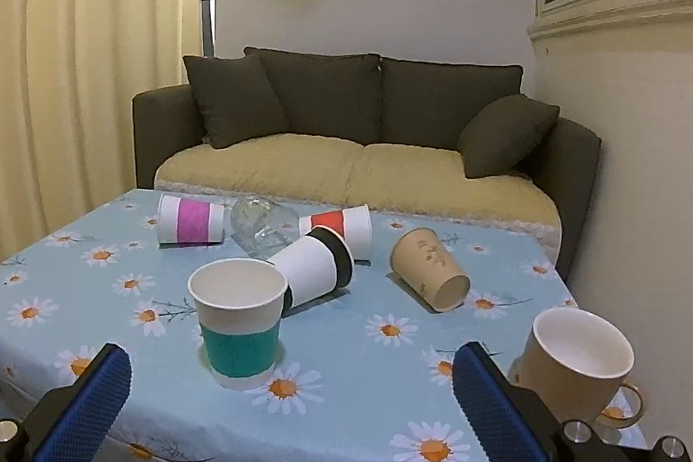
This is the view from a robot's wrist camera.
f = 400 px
If the beige mug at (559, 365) were mistakenly moved to exactly where the brown cup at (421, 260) is, would it shift to the left or right?
left
Ranked by vertical place in the image, with rank 1 nearest the top edge, which of the beige mug or the brown cup has the lower-numbered rank?
the brown cup
Measuring x from the photo's centre, increasing to the left, is the beige mug's horizontal error positive or negative?
negative
